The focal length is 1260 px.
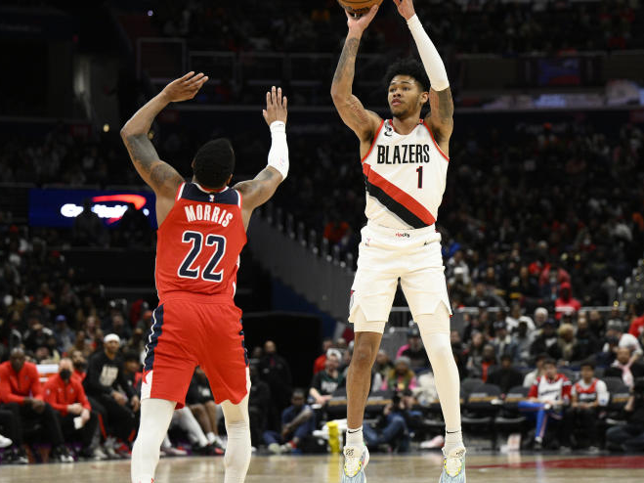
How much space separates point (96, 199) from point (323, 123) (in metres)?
9.14

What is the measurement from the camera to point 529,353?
21111 mm

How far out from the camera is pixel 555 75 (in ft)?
120

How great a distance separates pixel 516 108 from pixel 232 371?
31.1 metres

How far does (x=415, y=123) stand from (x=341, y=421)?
1199 cm

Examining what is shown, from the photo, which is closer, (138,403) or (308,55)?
(138,403)

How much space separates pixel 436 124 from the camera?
315 inches

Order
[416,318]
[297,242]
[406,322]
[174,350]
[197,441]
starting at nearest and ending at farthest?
[174,350] → [416,318] → [197,441] → [406,322] → [297,242]

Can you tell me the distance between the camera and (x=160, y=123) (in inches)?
1506

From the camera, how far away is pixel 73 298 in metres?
24.4

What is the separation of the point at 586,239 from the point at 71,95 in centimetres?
1816

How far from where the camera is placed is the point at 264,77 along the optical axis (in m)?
35.4

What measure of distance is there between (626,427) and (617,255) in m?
10.4

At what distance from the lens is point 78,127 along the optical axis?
37.2m

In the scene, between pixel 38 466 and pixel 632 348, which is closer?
pixel 38 466

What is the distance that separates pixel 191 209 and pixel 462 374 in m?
15.0

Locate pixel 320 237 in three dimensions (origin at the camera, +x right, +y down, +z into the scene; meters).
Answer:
(-0.05, -0.11, 32.72)

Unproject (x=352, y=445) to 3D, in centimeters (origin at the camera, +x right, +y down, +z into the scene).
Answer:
(19, 131, 804)

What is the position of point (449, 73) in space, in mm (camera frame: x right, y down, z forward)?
(3652, -4816, 36137)

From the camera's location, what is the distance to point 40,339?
68.0ft

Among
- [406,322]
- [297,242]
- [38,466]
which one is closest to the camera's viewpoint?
[38,466]

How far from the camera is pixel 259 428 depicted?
2081 centimetres

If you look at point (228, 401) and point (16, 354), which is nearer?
point (228, 401)
